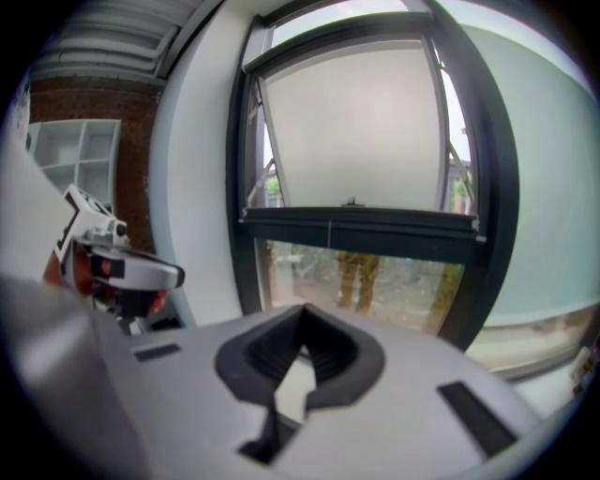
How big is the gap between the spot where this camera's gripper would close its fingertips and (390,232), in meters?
0.324

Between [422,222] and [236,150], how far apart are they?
28.43 inches

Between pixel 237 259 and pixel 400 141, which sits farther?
pixel 237 259

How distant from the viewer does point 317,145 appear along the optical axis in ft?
1.998

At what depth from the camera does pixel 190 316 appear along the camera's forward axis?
0.476 metres

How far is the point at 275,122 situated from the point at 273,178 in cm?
31.4

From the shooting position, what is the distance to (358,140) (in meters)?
0.515

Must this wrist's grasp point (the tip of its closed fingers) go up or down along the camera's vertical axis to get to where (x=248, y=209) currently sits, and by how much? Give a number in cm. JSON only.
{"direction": "up", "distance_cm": 16.4}

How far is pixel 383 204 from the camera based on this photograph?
60.0 cm

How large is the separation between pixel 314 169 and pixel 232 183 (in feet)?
1.307

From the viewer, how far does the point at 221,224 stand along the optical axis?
1.889 ft

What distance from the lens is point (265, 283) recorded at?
83.8 centimetres

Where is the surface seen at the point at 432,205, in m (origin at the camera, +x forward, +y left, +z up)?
(0.486, -0.572, 0.134)

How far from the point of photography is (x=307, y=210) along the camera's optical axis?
0.431 meters

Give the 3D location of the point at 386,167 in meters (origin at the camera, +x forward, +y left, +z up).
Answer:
(0.518, -0.359, 0.294)

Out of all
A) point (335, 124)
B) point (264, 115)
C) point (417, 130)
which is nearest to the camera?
point (417, 130)

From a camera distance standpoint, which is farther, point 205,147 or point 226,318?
point 226,318

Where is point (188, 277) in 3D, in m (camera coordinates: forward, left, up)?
(0.455, 0.446, -0.164)

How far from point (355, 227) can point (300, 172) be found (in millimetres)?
506

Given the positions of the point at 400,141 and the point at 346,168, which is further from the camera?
the point at 346,168

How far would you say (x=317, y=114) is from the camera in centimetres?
52.8

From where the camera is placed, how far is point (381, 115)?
0.419m

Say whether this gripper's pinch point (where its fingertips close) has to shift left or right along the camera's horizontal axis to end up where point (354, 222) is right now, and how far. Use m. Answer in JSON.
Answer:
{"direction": "right", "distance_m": 0.147}

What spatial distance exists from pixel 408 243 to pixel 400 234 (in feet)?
0.099

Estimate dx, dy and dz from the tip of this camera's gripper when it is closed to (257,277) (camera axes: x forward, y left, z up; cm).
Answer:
(63.9, 24.5, -17.9)

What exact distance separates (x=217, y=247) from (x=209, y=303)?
261mm

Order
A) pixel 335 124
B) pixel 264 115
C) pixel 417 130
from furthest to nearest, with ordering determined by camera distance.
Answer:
pixel 264 115, pixel 335 124, pixel 417 130
